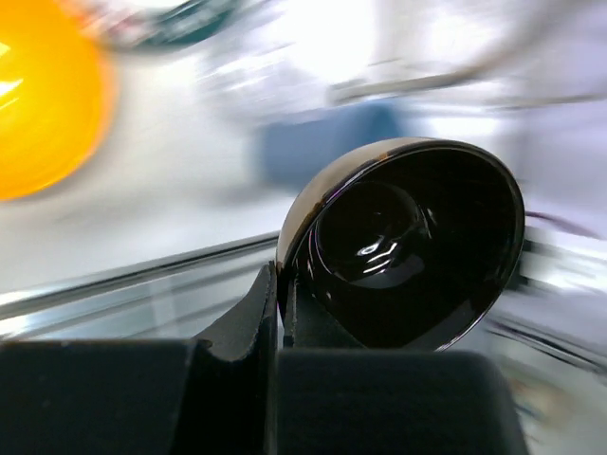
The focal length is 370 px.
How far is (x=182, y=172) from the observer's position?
310mm

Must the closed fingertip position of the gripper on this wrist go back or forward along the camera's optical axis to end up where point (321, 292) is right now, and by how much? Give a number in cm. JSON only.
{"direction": "forward", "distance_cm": 3.4}

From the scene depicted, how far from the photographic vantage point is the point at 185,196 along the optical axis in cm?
31.5

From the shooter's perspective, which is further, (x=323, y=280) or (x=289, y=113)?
(x=289, y=113)

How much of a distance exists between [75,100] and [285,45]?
0.203 meters

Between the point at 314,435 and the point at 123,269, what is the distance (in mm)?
300

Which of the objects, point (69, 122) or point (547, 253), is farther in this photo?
point (547, 253)

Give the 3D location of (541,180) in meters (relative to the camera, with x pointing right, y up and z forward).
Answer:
(0.445, 0.092, 0.684)

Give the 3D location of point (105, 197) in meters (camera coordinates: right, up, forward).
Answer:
(-0.146, 0.024, 0.275)

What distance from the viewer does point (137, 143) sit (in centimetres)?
28.2

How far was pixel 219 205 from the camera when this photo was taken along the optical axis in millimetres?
338

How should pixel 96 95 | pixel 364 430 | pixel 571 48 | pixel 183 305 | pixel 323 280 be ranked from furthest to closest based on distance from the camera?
1. pixel 571 48
2. pixel 183 305
3. pixel 96 95
4. pixel 323 280
5. pixel 364 430

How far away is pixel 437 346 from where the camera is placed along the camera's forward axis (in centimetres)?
18.2

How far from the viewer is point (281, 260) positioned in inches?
5.27

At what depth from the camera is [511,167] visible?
717 mm

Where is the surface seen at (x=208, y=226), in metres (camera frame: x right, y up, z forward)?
(-0.085, 0.004, 0.334)

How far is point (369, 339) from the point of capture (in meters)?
0.181

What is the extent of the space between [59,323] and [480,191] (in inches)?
11.41

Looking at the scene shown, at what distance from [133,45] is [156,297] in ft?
0.632

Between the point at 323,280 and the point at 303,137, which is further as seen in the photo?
the point at 303,137

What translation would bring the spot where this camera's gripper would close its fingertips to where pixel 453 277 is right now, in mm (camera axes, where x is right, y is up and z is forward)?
(83, -6, 39)

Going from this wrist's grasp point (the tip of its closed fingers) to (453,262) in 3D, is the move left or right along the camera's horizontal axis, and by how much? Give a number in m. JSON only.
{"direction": "right", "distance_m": 0.083}

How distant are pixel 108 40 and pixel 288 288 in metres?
0.225

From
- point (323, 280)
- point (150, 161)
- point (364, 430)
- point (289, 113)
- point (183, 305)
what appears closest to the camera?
point (364, 430)

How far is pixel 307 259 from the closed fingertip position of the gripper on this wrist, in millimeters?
28

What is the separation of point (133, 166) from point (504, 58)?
0.616 m

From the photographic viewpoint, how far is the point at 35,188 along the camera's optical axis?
8.11 inches
